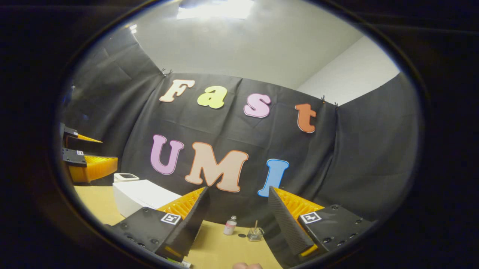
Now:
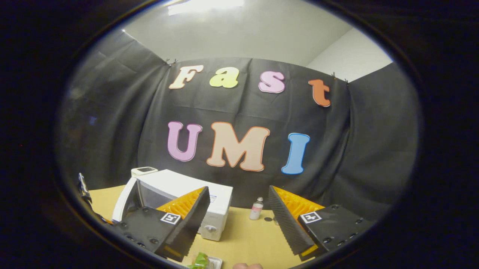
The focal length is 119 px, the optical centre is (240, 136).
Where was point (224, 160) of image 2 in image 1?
[201, 178]
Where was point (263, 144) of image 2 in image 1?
[241, 168]
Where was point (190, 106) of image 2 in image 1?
[176, 122]
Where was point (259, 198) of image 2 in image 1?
[233, 217]
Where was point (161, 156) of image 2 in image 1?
[143, 167]
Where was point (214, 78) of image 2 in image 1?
[202, 96]
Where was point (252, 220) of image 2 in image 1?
[226, 235]
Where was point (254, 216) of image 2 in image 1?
[228, 232]
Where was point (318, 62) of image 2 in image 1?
[308, 85]
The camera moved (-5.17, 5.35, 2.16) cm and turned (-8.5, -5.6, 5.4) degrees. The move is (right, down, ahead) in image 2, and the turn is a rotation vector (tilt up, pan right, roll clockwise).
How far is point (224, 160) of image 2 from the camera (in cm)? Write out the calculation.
Same point in image 1: (201, 178)
Lens distortion: too large to triangulate
Depth by eye ~ 73.1 cm
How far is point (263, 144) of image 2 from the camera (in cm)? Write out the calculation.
Same point in image 1: (241, 168)
Lens distortion: too large to triangulate
Depth by eye ~ 72.5 cm
